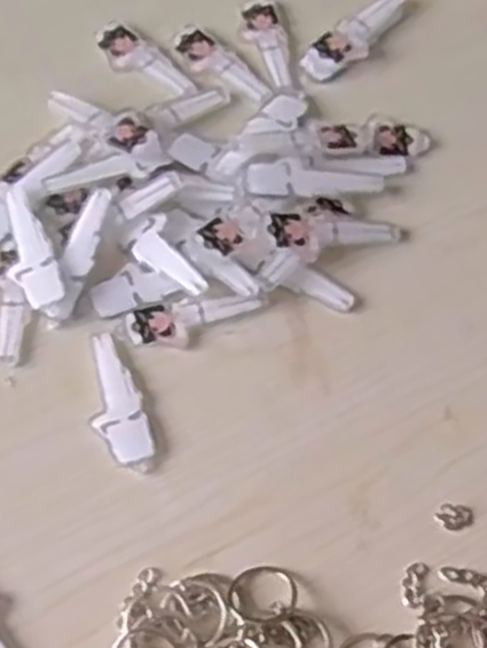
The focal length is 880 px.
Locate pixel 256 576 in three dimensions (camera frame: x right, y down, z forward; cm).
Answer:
(0.4, 9.2, 31.1)

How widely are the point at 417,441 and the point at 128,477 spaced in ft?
0.37

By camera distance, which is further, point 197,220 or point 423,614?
point 197,220

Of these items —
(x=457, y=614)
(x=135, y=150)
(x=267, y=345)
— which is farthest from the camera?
(x=135, y=150)

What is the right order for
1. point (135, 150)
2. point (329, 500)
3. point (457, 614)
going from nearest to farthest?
point (457, 614) → point (329, 500) → point (135, 150)

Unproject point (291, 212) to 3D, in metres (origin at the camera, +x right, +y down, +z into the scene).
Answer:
(0.021, -0.045, 0.379)

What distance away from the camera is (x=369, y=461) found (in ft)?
1.09

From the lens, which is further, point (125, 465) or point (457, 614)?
point (125, 465)

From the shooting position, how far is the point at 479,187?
39.4cm

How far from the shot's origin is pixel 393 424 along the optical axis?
339mm

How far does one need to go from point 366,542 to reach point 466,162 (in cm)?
18.3

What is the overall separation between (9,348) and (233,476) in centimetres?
10.6

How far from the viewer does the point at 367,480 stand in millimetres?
329

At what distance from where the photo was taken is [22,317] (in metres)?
0.37

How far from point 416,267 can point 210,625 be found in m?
0.17

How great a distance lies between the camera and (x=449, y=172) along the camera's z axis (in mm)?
399

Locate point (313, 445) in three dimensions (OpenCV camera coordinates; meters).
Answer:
(0.027, 0.048, 0.338)

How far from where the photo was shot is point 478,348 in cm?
35.3

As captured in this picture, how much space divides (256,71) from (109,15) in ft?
0.27

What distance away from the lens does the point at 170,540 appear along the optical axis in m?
0.32

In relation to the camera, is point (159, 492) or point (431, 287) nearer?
point (159, 492)

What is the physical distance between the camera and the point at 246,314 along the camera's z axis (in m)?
0.37

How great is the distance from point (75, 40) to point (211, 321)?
169mm
